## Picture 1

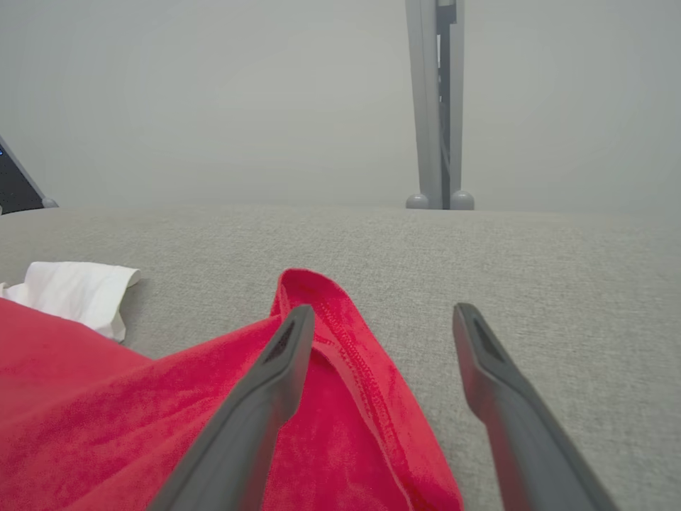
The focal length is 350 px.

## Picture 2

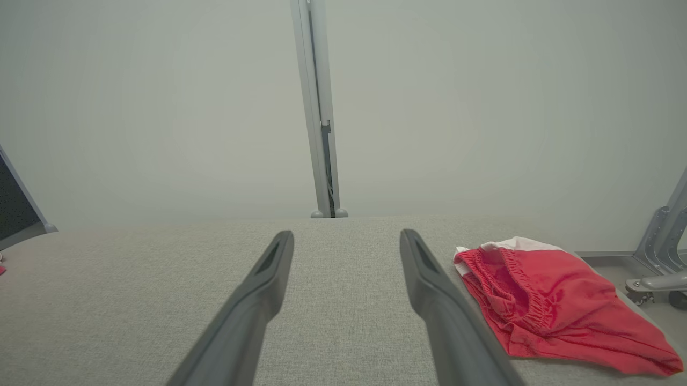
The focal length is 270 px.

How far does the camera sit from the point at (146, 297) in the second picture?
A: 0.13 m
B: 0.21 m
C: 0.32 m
C
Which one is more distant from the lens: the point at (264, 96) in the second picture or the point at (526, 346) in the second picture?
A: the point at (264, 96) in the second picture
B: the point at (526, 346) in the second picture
A
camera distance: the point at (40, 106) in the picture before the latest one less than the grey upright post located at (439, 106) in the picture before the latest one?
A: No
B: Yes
A
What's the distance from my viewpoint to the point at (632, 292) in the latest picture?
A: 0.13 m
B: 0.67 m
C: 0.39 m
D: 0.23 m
B
